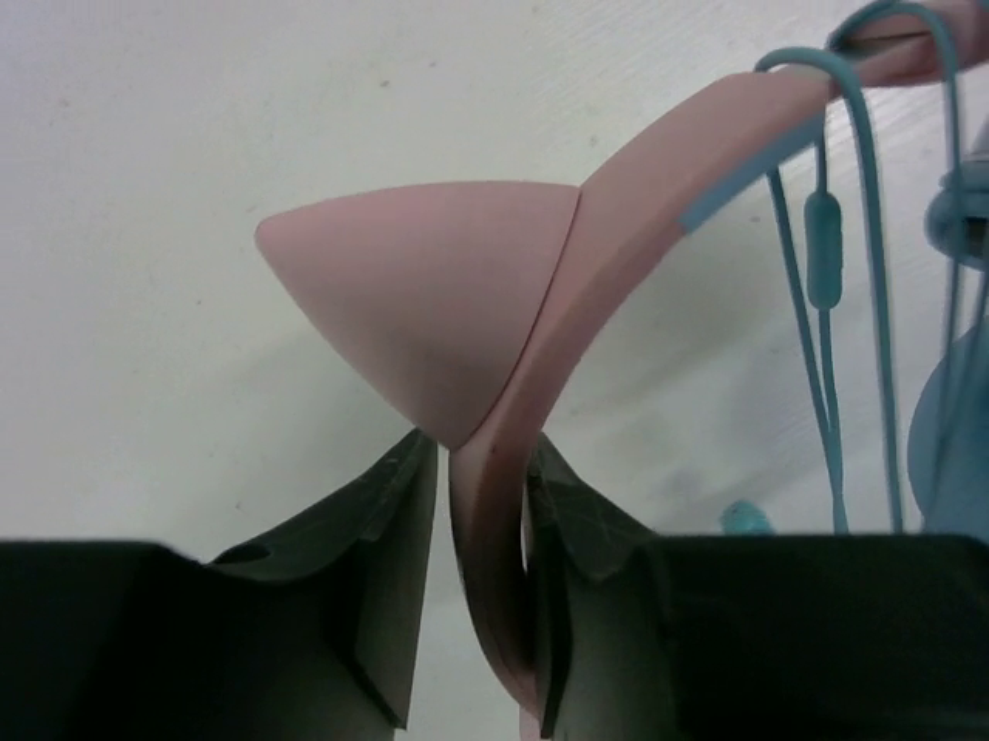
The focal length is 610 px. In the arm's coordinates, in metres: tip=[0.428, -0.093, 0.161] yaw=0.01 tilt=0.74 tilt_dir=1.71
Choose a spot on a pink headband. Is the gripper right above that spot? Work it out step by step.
Pink headband: at (465, 294)
Spot straight below the gripper: (474, 445)
Error right in the picture ≈ 0.007 m
Error up in the picture ≈ 0.038 m
Picture right, in the arm's axes = (cos(yaw), sin(yaw)) = (cos(0.01), sin(0.01)) = (1.000, 0.010)
Picture up, in the arm's axes = (-sin(yaw), cos(yaw)) = (-0.010, 1.000)
Move = error right * picture right + error up * picture up = 0.007 * (1.000, 0.010) + 0.038 * (-0.010, 1.000) = (0.007, 0.038) m
Goal = tip + move = (0.428, -0.093) + (0.007, 0.038) = (0.435, -0.055) m
Distance to move = sqrt(0.007^2 + 0.038^2) = 0.039 m
Lined up (within 0.02 m)? 0.039 >= 0.02, so no
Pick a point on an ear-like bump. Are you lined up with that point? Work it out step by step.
Ear-like bump: at (421, 278)
Spot straight below the gripper: (474, 445)
Error right in the picture ≈ 0.000 m
Error up in the picture ≈ 0.040 m
Picture right, in the arm's axes = (cos(yaw), sin(yaw)) = (cos(0.01), sin(0.01)) = (1.000, 0.010)
Picture up, in the arm's axes = (-sin(yaw), cos(yaw)) = (-0.010, 1.000)
Move = error right * picture right + error up * picture up = 0.000 * (1.000, 0.010) + 0.040 * (-0.010, 1.000) = (0.000, 0.040) m
Goal = tip + move = (0.428, -0.093) + (0.000, 0.040) = (0.428, -0.053) m
Distance to move = sqrt(0.000^2 + 0.040^2) = 0.040 m
Lined up (within 0.02 m)? 0.040 >= 0.02, so no
